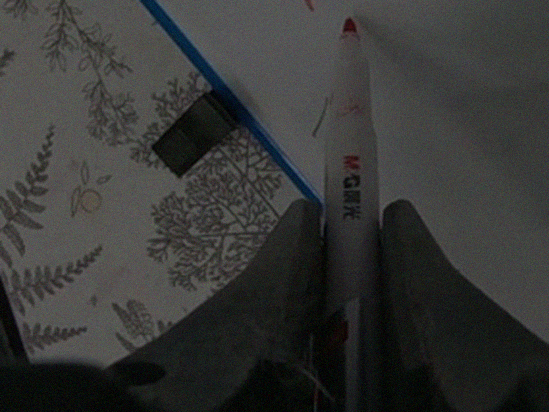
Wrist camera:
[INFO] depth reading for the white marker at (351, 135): 0.157 m
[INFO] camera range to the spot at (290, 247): 0.118 m
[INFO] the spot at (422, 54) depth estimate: 0.179 m
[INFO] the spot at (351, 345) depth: 0.121 m
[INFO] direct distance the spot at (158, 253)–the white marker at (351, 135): 0.140 m
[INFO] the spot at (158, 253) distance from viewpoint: 0.284 m
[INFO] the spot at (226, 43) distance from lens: 0.230 m
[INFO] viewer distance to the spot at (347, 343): 0.122 m
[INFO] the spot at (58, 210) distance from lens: 0.288 m
